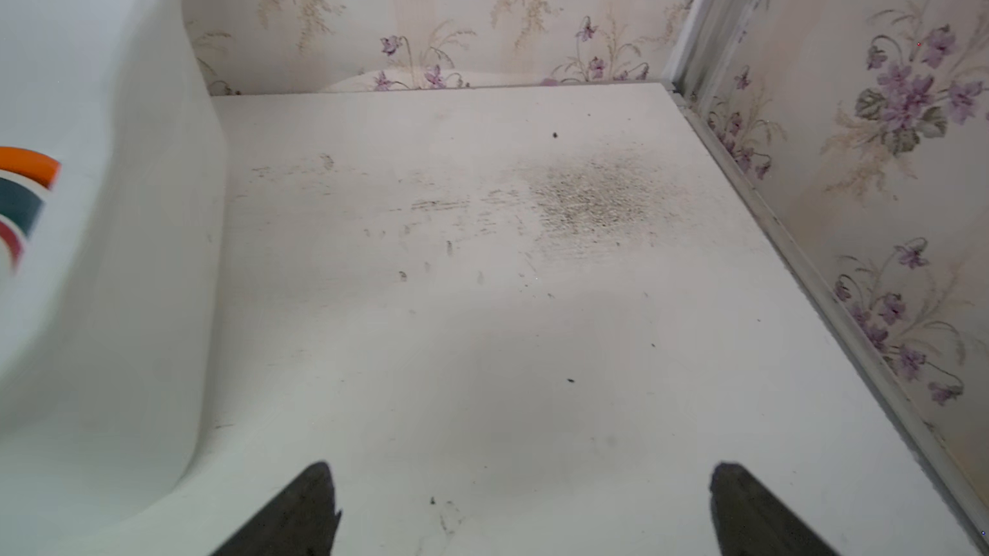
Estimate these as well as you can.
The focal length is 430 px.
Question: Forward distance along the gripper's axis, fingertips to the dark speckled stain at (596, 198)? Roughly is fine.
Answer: 29 cm

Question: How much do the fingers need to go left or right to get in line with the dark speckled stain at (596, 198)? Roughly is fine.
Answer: 7 cm right

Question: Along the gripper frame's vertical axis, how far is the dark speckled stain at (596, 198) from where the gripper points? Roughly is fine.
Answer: 5 cm down

